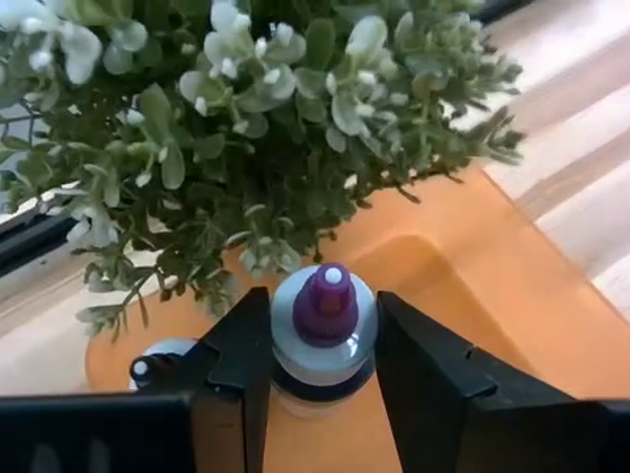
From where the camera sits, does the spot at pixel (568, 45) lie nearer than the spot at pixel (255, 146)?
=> no
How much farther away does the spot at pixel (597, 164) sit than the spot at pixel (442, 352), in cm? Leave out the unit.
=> 20.2
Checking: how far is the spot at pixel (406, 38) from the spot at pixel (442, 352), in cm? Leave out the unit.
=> 8.0
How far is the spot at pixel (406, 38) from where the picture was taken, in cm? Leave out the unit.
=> 11.1
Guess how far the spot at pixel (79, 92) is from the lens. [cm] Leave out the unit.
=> 10.4
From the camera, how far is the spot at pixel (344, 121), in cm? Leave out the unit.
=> 10.6
